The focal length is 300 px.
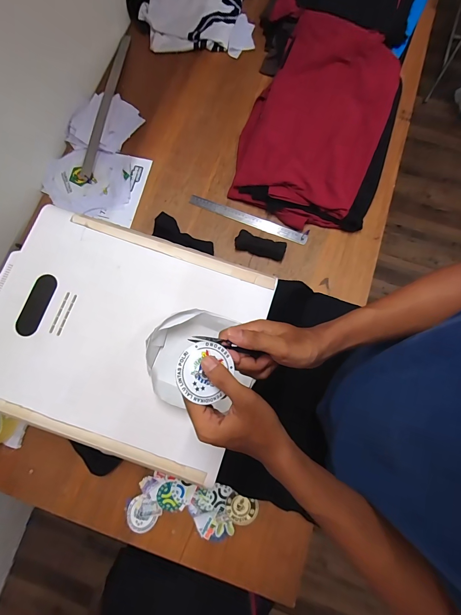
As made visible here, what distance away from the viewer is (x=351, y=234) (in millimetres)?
785

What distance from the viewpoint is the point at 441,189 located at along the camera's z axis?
1.689 meters

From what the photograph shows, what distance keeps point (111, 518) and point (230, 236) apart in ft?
2.304

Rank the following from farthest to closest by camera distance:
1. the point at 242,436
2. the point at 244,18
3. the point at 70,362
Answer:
the point at 244,18, the point at 70,362, the point at 242,436

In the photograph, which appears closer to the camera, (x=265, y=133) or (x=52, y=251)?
(x=52, y=251)

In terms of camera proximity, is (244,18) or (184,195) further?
(244,18)

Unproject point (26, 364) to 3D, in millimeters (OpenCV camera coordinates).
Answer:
(-372, 104, 546)

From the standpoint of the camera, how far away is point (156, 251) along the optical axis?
0.591 m

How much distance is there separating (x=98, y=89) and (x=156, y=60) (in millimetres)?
202

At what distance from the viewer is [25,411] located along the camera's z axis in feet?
1.750

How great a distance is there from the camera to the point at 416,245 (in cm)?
162.8

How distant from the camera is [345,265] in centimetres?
78.0

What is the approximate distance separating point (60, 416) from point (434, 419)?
562mm

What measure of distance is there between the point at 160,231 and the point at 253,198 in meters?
0.253

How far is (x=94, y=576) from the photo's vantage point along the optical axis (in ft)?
4.461

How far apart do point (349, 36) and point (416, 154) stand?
46.79 inches

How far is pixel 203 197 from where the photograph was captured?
80.7 centimetres

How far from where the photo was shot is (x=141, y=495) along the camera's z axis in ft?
2.136

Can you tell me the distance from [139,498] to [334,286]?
0.663 metres

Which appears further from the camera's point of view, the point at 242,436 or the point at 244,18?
the point at 244,18

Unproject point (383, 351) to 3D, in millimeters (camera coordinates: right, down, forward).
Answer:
(207, 60, 406)

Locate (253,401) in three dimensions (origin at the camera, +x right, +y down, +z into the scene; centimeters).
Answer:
(2.5, 9.9, 31.8)

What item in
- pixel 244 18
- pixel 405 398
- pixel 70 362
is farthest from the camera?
pixel 244 18
